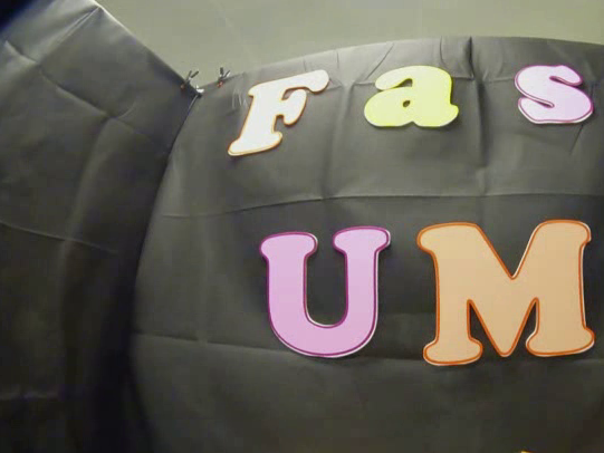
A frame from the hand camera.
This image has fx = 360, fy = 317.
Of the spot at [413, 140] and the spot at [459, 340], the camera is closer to the spot at [459, 340].
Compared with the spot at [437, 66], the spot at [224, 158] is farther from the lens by 8.3 inches.
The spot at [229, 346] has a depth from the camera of 30.2 inches.
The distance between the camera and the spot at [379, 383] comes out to 23.4 inches.
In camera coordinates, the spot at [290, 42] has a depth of 80.3 inches.
